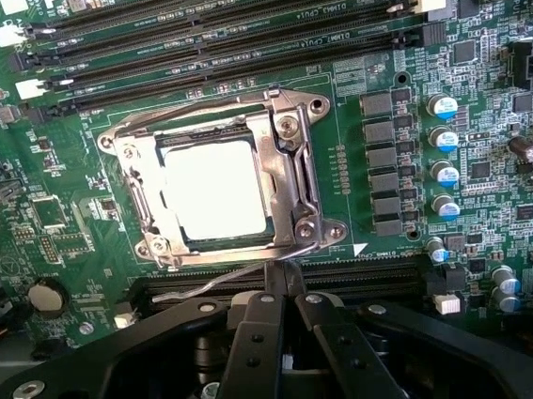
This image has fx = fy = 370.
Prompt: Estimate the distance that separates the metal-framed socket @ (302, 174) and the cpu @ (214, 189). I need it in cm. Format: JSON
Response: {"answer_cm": 3.7}

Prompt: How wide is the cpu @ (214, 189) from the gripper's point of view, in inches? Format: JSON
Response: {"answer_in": 1.7}

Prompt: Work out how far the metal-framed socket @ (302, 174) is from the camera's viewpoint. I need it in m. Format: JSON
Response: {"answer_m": 0.151}

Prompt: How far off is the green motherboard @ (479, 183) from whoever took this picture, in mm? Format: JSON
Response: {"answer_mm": 146}

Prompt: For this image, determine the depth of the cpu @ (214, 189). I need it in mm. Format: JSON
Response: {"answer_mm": 157}

